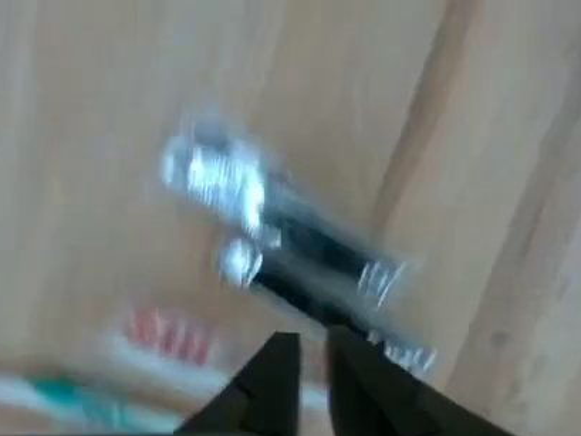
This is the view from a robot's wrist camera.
Q1. Please check if the fingers are aligned to the silvery metal clipper at pixel (222, 171) within 3 cm. (yes/no)
A1. No

Q2. how far ahead of the gripper tips is the silvery metal clipper at pixel (222, 171) along its axis
(Unit: cm)
A2. About 4.0 cm

